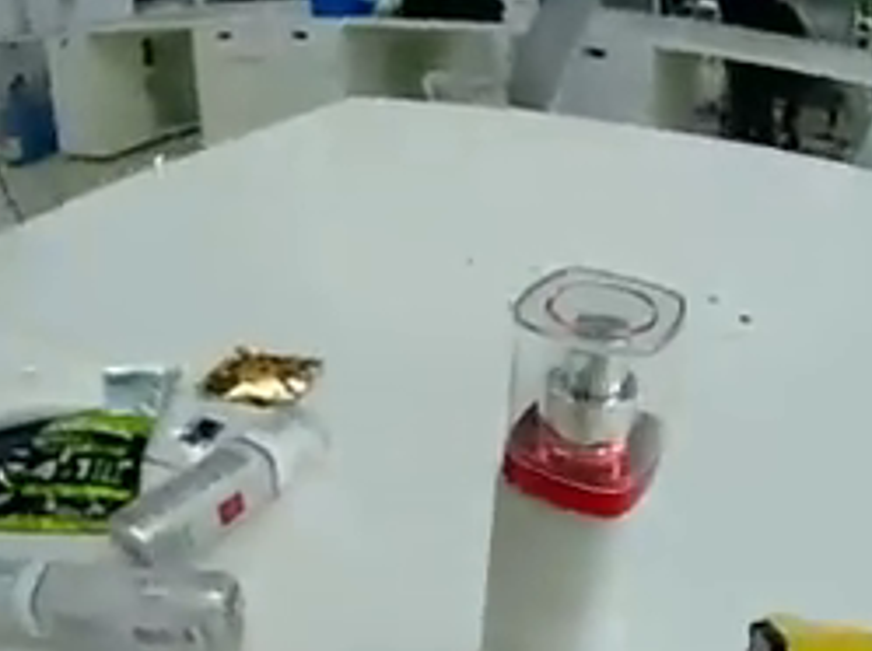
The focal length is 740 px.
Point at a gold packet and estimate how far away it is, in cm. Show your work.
Pixel: (246, 379)
Opposite edges: (210, 370), (311, 386)
Size in the image = sqrt((311 - 210)^2 + (386 - 370)^2) = 102 px
Actual size: about 6.7 cm
Depth = focal length * actual size / size in the image = 740 * 6.7 / 102 = 48.6 cm
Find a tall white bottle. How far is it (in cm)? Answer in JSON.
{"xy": [579, 453], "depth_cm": 17.4}
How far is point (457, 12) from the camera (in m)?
2.593
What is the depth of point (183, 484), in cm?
33.2
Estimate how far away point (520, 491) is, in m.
0.183
